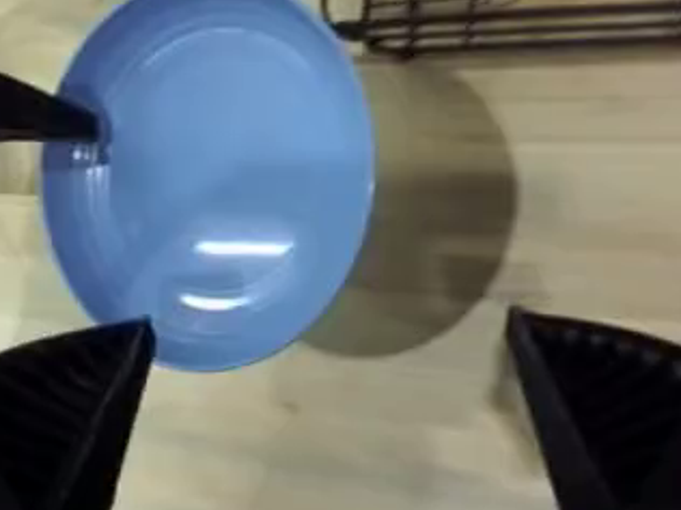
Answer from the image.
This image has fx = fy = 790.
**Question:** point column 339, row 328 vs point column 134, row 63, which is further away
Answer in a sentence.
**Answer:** From the camera's viewpoint, the farther of point column 339, row 328 and point column 134, row 63 is point column 339, row 328.

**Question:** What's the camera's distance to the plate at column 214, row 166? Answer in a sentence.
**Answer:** The camera sees the plate at column 214, row 166 at a depth of 36.1 cm.

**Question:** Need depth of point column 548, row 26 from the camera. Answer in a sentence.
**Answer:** Measured from the camera, point column 548, row 26 is 43.3 cm away.

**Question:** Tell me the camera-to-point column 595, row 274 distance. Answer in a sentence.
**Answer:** Relative to the camera, point column 595, row 274 sits at a depth of 40.9 cm.

